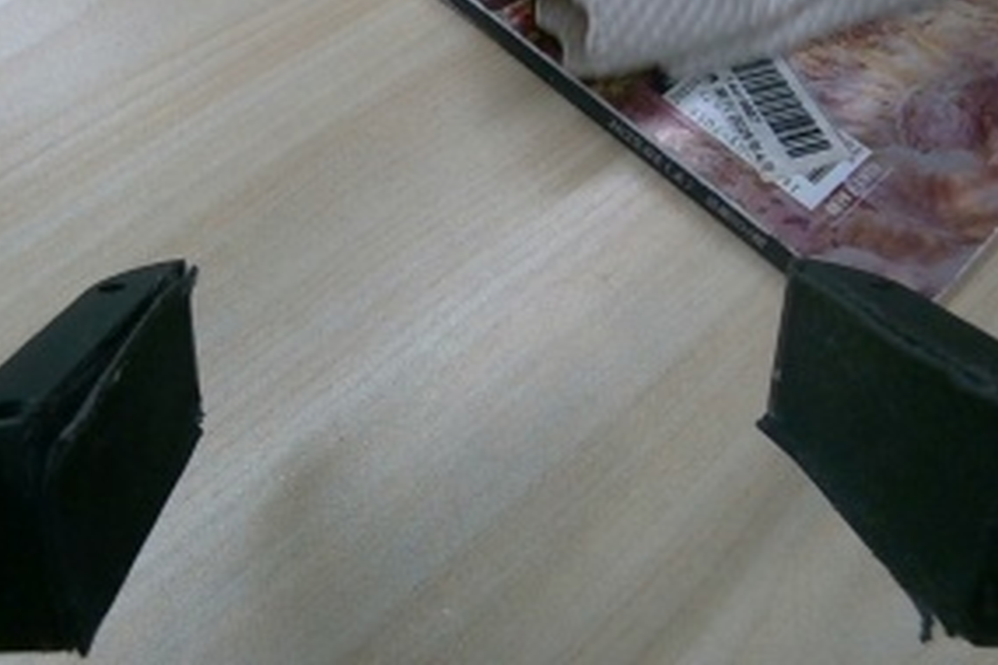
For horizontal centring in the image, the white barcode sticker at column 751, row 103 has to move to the left.
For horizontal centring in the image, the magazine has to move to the left.
